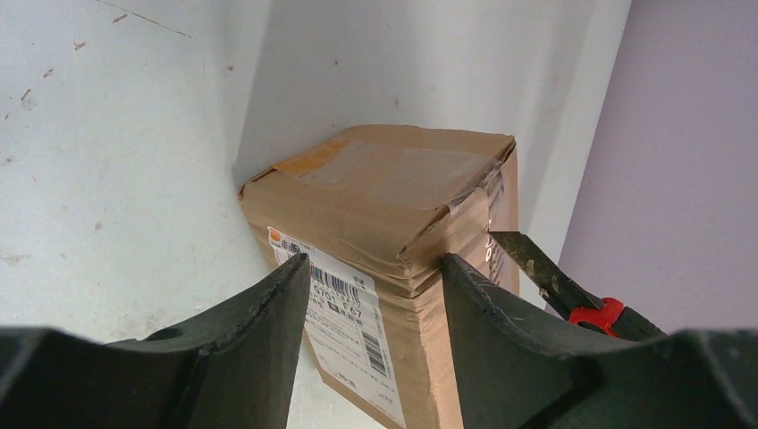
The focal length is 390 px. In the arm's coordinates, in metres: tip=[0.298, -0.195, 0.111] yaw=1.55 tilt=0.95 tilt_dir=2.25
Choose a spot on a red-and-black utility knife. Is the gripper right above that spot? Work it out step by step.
Red-and-black utility knife: at (598, 315)
Spot straight below the gripper: (375, 261)
Gap right in the image ~ 0.049 m
Gap up in the image ~ -0.018 m
Image right, in the arm's axes = (cos(yaw), sin(yaw)) = (cos(1.55), sin(1.55)) = (0.021, 1.000)
Image up, in the arm's axes = (-sin(yaw), cos(yaw)) = (-1.000, 0.021)
Move = gap right * image right + gap up * image up = 0.049 * (0.021, 1.000) + (-0.018) * (-1.000, 0.021) = (0.019, 0.049) m
Goal = tip + move = (0.298, -0.195) + (0.019, 0.049) = (0.317, -0.146) m
Length of the move = sqrt(0.019**2 + 0.049**2) = 0.053 m
Lined up (within 0.02 m)? 0.053 >= 0.02, so no
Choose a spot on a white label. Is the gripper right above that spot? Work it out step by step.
White label: at (343, 317)
Spot straight below the gripper: (375, 261)
Gap right in the image ~ 0.010 m, after correcting for the viewing angle (in raw pixels, the point is left of the landing spot)
Gap up in the image ~ -0.046 m
Image right, in the arm's axes = (cos(yaw), sin(yaw)) = (cos(1.55), sin(1.55)) = (0.021, 1.000)
Image up, in the arm's axes = (-sin(yaw), cos(yaw)) = (-1.000, 0.021)
Move = gap right * image right + gap up * image up = 0.010 * (0.021, 1.000) + (-0.046) * (-1.000, 0.021) = (0.046, 0.009) m
Goal = tip + move = (0.298, -0.195) + (0.046, 0.009) = (0.344, -0.186) m
Length of the move = sqrt(0.046**2 + 0.009**2) = 0.047 m
Lined up (within 0.02 m)? 0.047 >= 0.02, so no
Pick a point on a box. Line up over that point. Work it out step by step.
Box: at (393, 197)
Spot straight below the gripper: (375, 261)
Gap right in the image ~ 0.022 m
Gap up in the image ~ 0.019 m
Image right, in the arm's axes = (cos(yaw), sin(yaw)) = (cos(1.55), sin(1.55)) = (0.021, 1.000)
Image up, in the arm's axes = (-sin(yaw), cos(yaw)) = (-1.000, 0.021)
Move = gap right * image right + gap up * image up = 0.022 * (0.021, 1.000) + 0.019 * (-1.000, 0.021) = (-0.019, 0.022) m
Goal = tip + move = (0.298, -0.195) + (-0.019, 0.022) = (0.279, -0.173) m
Length of the move = sqrt((-0.019)**2 + 0.022**2) = 0.029 m
Lined up to begin with (within 0.02 m)? 0.029 >= 0.02, so no
